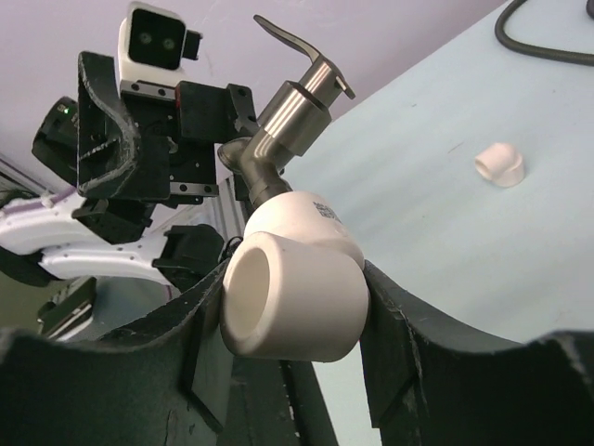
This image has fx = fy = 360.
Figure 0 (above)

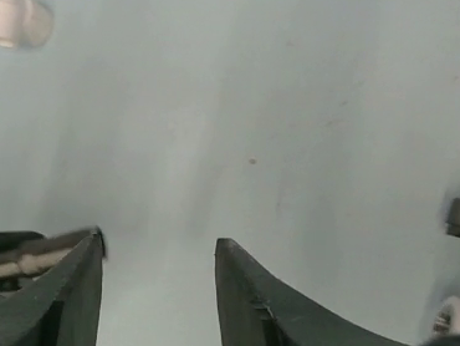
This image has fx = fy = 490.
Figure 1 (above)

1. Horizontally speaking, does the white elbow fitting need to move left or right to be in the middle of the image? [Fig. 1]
right
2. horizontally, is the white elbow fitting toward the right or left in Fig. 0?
right
